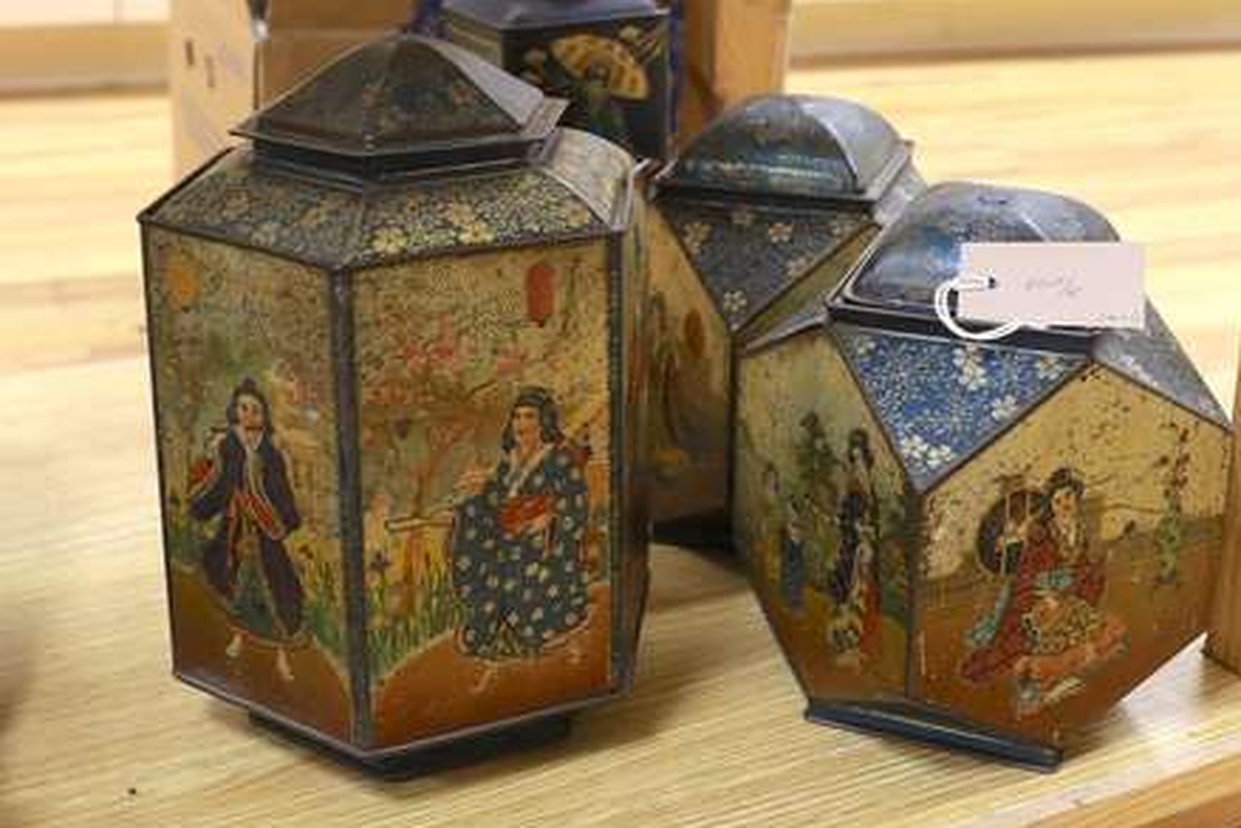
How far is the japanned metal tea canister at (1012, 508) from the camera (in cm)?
74.5
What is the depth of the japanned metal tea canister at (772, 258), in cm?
88.1
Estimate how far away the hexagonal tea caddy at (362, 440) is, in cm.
70.4
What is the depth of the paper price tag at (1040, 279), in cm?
72.9
